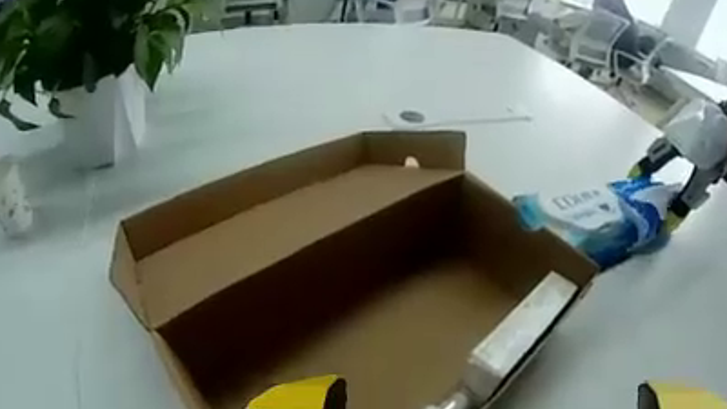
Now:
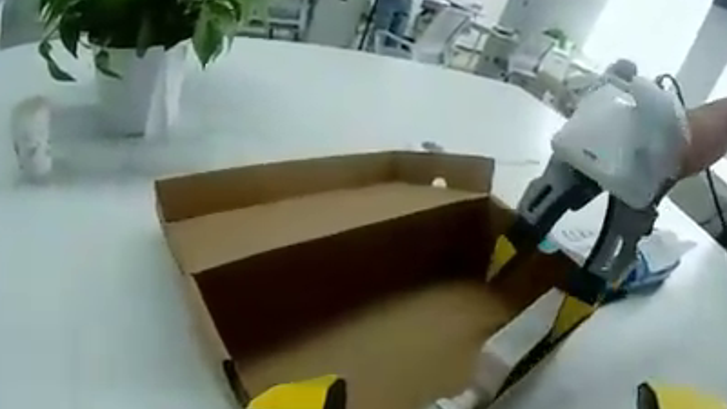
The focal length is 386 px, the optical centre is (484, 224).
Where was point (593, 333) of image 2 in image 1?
[595, 304]
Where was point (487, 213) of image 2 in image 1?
[464, 192]
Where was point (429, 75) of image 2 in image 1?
[410, 37]
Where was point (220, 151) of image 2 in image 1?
[192, 163]
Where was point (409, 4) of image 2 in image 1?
out of view
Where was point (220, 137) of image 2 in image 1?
[192, 147]
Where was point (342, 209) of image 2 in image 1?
[310, 213]
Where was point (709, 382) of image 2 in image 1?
[722, 348]
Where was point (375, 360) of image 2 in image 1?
[362, 369]
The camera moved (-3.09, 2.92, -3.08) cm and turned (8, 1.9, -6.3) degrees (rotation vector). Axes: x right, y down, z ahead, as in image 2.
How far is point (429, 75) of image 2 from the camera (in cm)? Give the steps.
Match in image 1: (410, 37)
Lens distortion: too large to triangulate
Depth by eye ≈ 104.4 cm
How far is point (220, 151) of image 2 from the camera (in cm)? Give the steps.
Match in image 1: (192, 163)
Lens distortion: too large to triangulate
Depth by eye ≈ 40.2 cm
